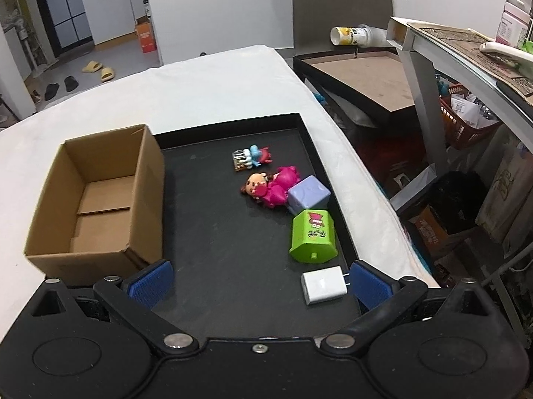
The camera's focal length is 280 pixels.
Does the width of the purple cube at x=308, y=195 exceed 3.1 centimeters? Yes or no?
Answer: Yes.
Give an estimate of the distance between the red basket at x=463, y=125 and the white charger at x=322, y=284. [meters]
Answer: Best guess: 0.421 meters.
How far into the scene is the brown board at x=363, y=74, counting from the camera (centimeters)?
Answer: Somewhere near 67.7 centimeters.
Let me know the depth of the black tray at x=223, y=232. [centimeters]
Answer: Around 36.4 centimeters.
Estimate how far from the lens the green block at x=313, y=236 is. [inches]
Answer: 11.9 inches from the camera.
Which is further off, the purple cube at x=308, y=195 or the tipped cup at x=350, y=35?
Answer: The tipped cup lies farther out.
